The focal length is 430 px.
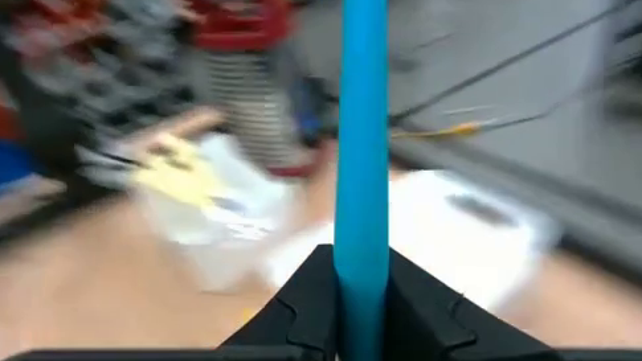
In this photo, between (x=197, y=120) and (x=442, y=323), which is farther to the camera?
(x=197, y=120)

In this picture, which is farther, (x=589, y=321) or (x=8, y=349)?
(x=8, y=349)

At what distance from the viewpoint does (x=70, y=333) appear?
443 millimetres

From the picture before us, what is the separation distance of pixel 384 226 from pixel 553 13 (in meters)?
4.10

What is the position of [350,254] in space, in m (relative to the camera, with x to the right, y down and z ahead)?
(0.006, 0.015, 0.084)

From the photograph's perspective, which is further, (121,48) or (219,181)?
(121,48)

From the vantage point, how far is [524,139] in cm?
221.7

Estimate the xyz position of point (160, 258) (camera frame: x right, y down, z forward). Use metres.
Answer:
(-0.198, 0.097, 0.522)

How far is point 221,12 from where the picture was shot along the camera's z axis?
54.2cm

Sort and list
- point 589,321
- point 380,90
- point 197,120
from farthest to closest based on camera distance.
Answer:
point 197,120 > point 589,321 > point 380,90

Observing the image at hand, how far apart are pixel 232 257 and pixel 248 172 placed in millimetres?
156

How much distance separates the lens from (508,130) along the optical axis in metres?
2.32

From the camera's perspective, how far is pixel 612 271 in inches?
15.19

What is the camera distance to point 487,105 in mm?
2587

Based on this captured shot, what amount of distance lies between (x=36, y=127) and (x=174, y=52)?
6.171ft

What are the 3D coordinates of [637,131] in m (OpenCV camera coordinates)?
(1.520, -0.235, 2.100)

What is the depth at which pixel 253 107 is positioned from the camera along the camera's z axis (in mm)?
567

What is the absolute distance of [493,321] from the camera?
0.07 m

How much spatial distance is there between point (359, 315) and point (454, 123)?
2530mm

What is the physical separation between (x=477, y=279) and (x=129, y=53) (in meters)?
2.28

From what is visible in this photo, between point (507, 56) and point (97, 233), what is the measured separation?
3.14 m

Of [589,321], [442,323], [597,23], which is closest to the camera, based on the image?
[442,323]

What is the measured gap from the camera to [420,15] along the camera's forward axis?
13.711 feet
